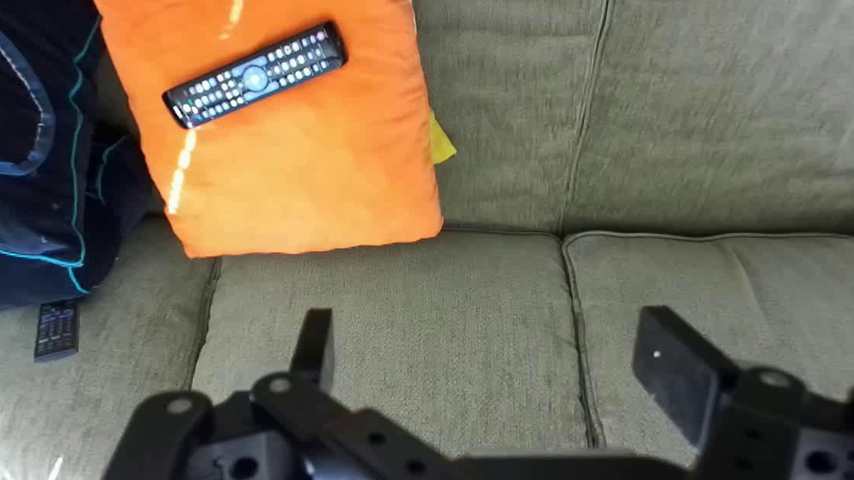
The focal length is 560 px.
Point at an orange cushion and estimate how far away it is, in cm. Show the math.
Pixel: (297, 177)
Opposite edges: (136, 119), (426, 90)
Apparent size = sqrt((426 - 136)**2 + (119 - 90)**2) = 291 px
Actual size ~ 36.0 cm
Distance from the camera = focal length * actual size / apparent size = 560 * 36.0 / 291 = 69.3 cm
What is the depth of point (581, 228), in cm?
97.7
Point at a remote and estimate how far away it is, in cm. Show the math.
Pixel: (307, 54)
Opposite edges: (170, 112), (342, 40)
Apparent size = sqrt((342 - 170)**2 + (112 - 40)**2) = 186 px
Actual size ~ 21.0 cm
Distance from the camera = focal length * actual size / apparent size = 560 * 21.0 / 186 = 63.2 cm
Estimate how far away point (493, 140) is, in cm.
88.5
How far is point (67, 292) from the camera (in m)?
0.780
